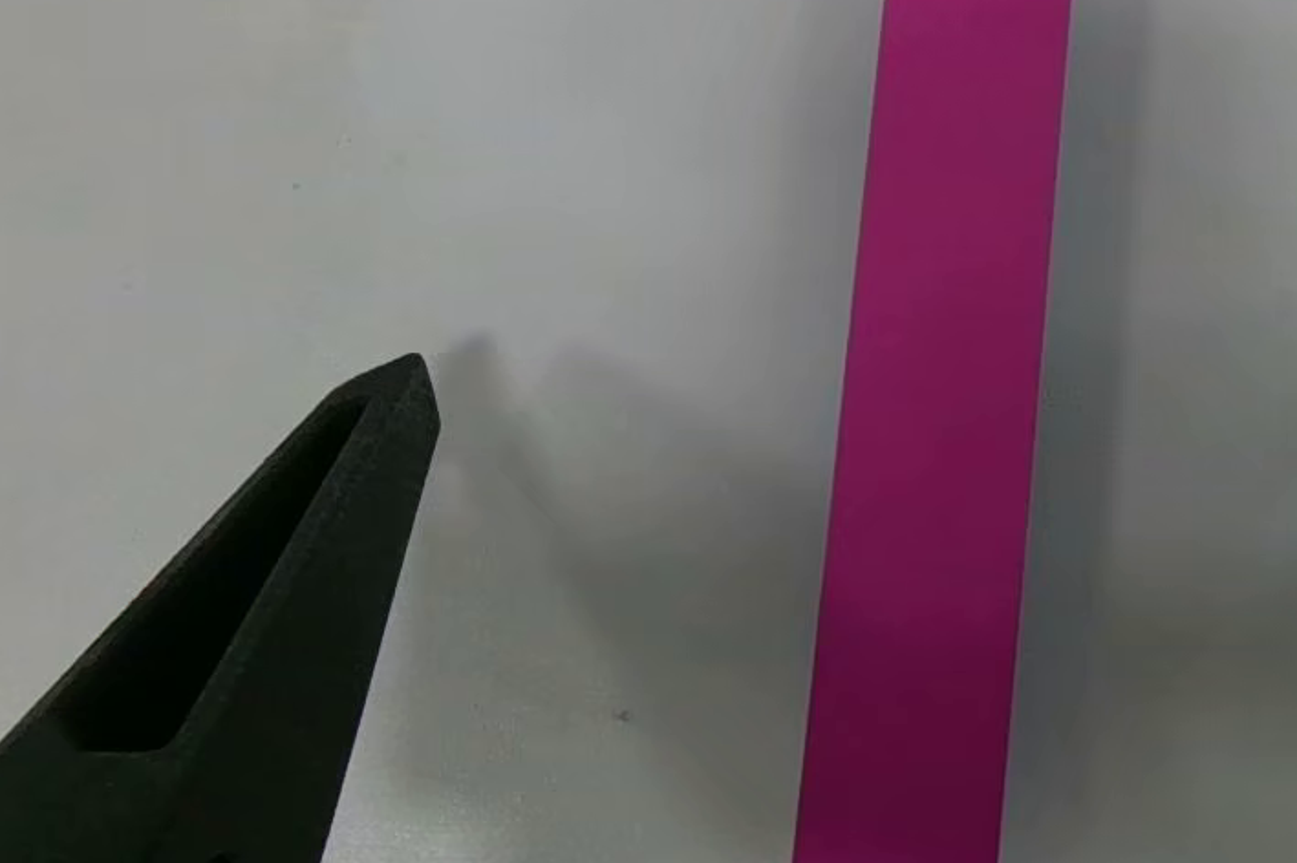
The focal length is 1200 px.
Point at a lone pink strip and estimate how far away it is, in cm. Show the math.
Location: (941, 408)
Endpoints: (839, 411), (1038, 430)
Apparent span = sqrt((1038 - 839)^2 + (430 - 411)^2) = 200 px
Real span: about 2.0 cm
Distance from the camera = focal length * real span / apparent span = 1200 * 2.0 / 200 = 12.0 cm
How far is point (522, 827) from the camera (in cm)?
13.4
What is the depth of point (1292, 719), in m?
0.129
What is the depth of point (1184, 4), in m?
0.144
